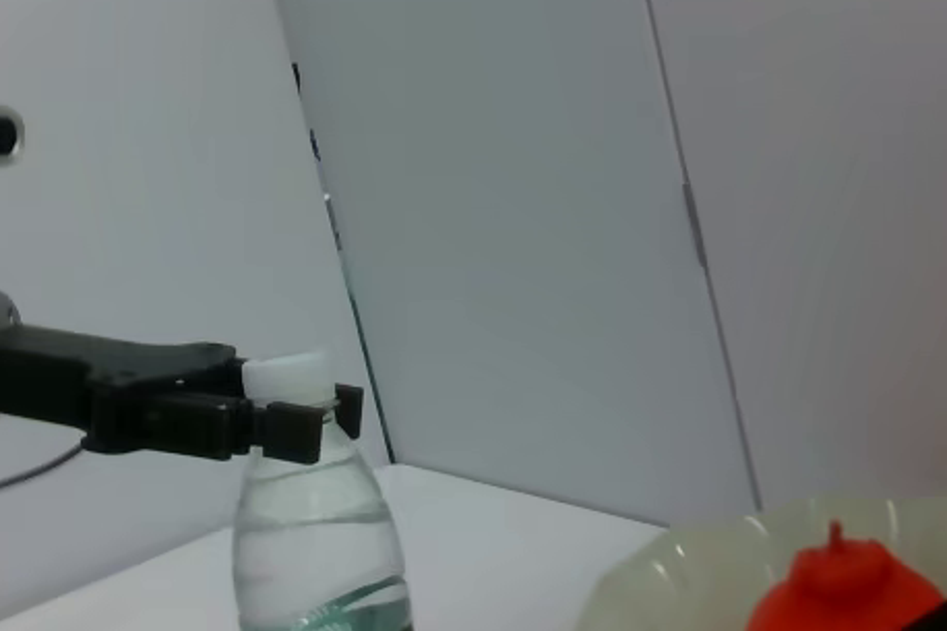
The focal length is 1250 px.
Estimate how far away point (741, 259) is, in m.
0.662
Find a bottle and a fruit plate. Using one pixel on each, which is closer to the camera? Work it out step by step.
Bottle: pixel (319, 555), depth: about 43.9 cm
Fruit plate: pixel (662, 621), depth: about 56.9 cm
Depths: 43.9 < 56.9
Closer to the camera: bottle
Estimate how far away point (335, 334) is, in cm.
103.6
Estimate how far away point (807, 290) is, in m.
0.630
